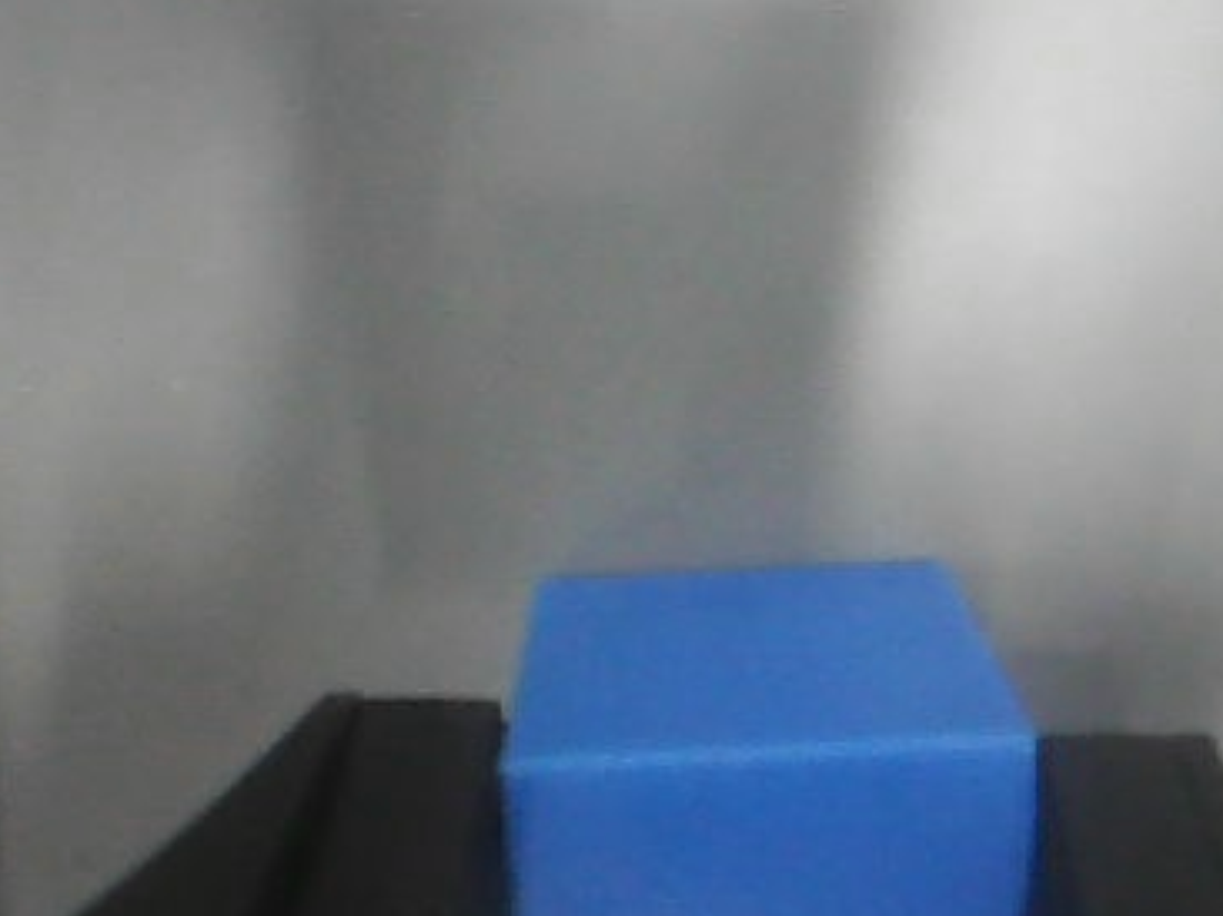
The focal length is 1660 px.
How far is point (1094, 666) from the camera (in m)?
0.145
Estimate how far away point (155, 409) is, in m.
0.131
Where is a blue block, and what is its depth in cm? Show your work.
Location: (770, 767)
Edges: (515, 897), (1025, 865)
Size in the image = √((1025 - 515)² + (897 - 865)²) = 511 px
Real size ≈ 3.4 cm
Distance = focal length · real size / size in the image = 1660 · 3.4 / 511 = 11.0 cm
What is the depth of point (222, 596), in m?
0.136
